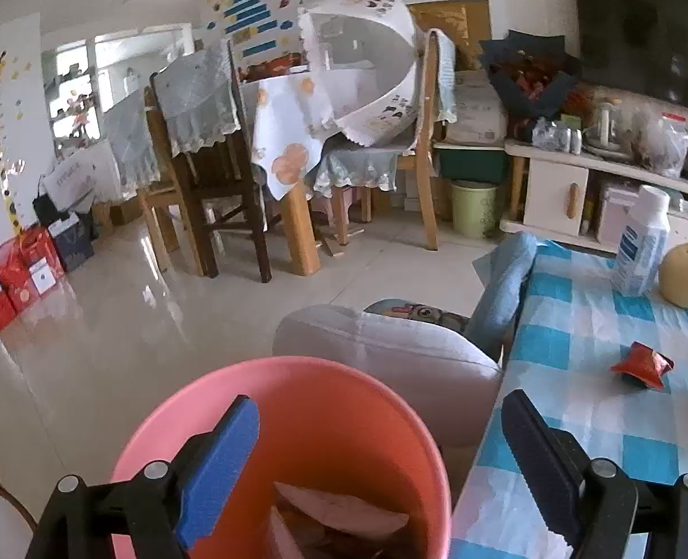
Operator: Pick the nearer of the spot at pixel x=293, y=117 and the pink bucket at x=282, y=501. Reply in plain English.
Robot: The pink bucket at x=282, y=501, by the look of it.
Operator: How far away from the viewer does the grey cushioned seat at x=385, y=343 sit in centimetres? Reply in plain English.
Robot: I'd say 31.3 cm.
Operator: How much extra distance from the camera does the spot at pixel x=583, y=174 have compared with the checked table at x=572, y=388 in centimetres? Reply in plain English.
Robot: Looks like 81.7 cm.
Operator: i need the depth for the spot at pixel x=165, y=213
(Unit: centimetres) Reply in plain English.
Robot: Roughly 181.0 cm from the viewpoint.
